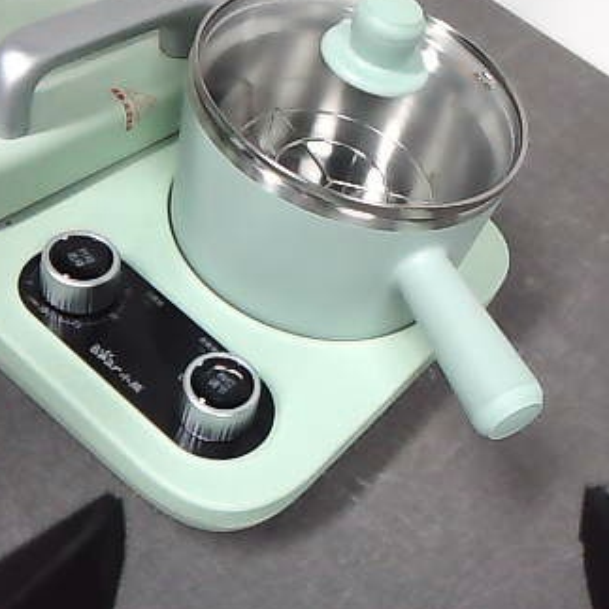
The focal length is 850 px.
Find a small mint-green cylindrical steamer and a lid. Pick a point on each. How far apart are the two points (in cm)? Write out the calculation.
Small mint-green cylindrical steamer: pixel (296, 210), depth ≈ 34.2 cm
Lid: pixel (351, 102), depth ≈ 38.6 cm
Offset in the image plane ≈ 5.9 cm
Depth offset = 38.6 - 34.2 = 4.4 cm
Total distance = √(offset in the image plane² + depth offset²) = √(5.9² + 4.4²) = 7.4 cm
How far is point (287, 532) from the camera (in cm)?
39.8
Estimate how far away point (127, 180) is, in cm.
42.9
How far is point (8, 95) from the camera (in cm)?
36.5
